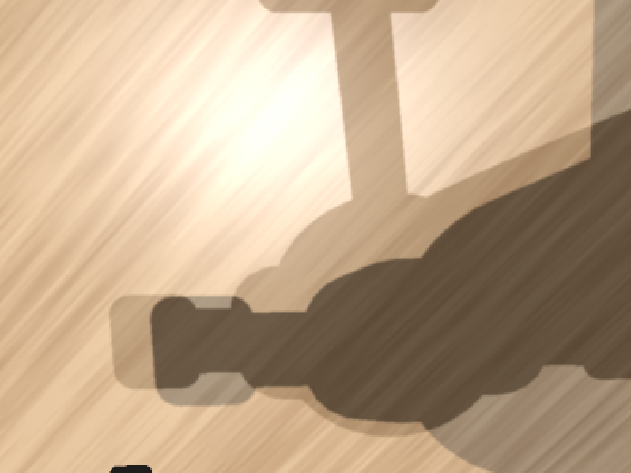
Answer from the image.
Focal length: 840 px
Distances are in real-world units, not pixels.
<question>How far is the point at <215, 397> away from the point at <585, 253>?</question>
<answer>Roughly 11.7 centimetres.</answer>
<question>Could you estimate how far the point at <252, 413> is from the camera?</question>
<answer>Roughly 25.3 centimetres from the viewpoint.</answer>
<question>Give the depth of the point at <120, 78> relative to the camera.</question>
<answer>Roughly 23.0 centimetres.</answer>
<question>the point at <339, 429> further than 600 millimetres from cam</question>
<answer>no</answer>
